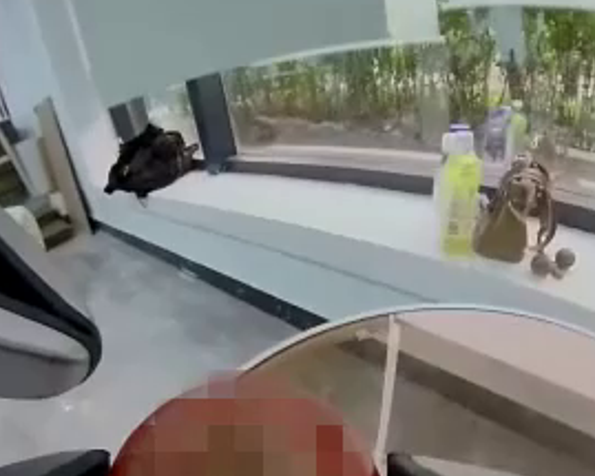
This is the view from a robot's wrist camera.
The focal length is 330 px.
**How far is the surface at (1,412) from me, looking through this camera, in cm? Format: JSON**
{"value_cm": 86.5}

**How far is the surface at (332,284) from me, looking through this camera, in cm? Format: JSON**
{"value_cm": 94.6}

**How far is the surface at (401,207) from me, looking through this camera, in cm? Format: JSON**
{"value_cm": 93.0}

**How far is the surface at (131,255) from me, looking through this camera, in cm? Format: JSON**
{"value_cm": 191.7}

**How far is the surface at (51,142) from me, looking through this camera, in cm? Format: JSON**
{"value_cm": 223.5}

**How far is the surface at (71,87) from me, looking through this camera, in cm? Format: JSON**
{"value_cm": 178.9}

